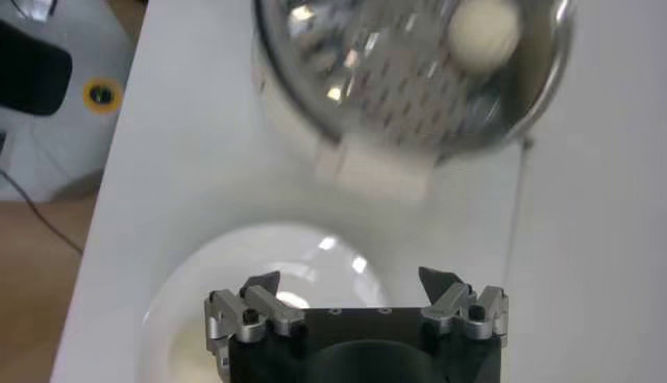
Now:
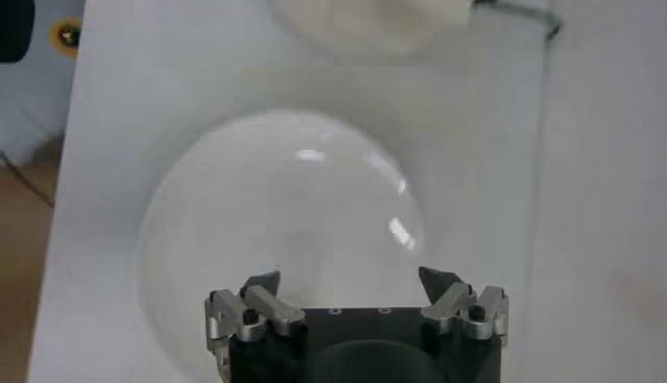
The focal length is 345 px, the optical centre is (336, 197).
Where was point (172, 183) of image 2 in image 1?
[171, 287]
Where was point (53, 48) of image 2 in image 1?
[84, 104]
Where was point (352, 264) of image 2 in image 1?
hidden
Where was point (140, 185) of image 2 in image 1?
[144, 283]
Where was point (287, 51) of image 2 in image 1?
[283, 167]
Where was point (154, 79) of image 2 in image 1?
[166, 192]
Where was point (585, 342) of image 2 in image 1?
out of view
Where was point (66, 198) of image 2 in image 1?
[80, 293]
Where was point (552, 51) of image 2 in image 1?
[528, 164]
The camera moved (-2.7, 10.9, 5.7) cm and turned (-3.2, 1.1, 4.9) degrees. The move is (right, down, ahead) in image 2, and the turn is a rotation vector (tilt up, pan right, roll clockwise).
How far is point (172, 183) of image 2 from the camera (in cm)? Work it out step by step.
Match in image 1: (171, 287)
Lens distortion: small
Corrected for the turn = (171, 287) rotated by (3.2, -1.1, -4.9) degrees = (173, 281)
Shift in y = 281 - 183 = 98 px
Pixels from centre = 281 - 197 = 84 px
Depth = (focal length · move down - pixels from centre · move ahead) / shift = (345 · 10.9 - 84 · 5.7) / 98 = (3760.5 - 478.8) / 98 = 3281.7 / 98 = 33.5 cm
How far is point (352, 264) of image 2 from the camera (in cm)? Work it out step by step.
Match in image 1: hidden, so can't triangulate
Depth ≈ 40.7 cm
